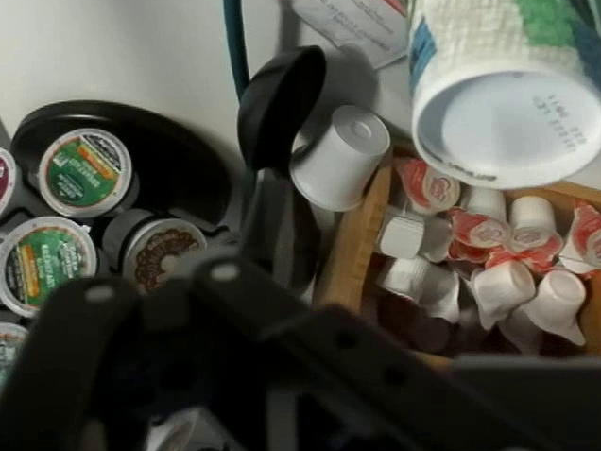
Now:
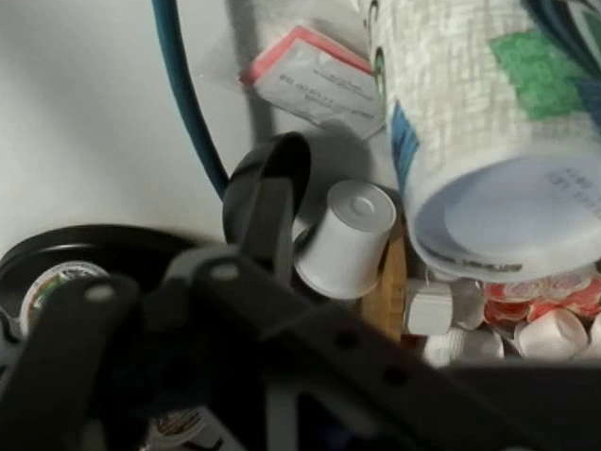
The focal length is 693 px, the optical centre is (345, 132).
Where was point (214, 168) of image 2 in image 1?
[240, 66]
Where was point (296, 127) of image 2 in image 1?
[319, 43]
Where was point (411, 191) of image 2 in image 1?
[422, 89]
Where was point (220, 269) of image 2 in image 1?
on the gripper
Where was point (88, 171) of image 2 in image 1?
[122, 51]
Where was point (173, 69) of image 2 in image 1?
out of view
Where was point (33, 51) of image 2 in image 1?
out of view
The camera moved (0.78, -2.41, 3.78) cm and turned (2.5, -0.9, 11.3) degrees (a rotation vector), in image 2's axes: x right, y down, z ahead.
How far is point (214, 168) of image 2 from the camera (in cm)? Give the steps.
In image 1: (240, 66)
Lens distortion: small
Corrected for the turn = (240, 66) rotated by (-2.5, 0.9, -11.3) degrees = (243, 117)
Shift in y = 117 - 168 = -51 px
Pixels from centre = 117 - 132 = -15 px
Depth = (focal length * move down - pixels from centre * move ahead) / shift = (693 * (-2.41) - (-15) * 3.78) / (-51) = (-1670.13 - (-56.7)) / (-51) = -1613.43 / (-51) = 31.6 cm
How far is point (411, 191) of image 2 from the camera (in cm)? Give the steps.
In image 1: (422, 89)
Lens distortion: small
Corrected for the turn = (422, 89) rotated by (-2.5, 0.9, -11.3) degrees = (426, 104)
Shift in y = 104 - 191 = -87 px
Pixels from centre = 104 - 132 = -28 px
Depth = (focal length * move down - pixels from centre * move ahead) / shift = (693 * (-2.41) - (-28) * 3.78) / (-87) = (-1670.13 - (-105.84)) / (-87) = -1564.29 / (-87) = 18.0 cm
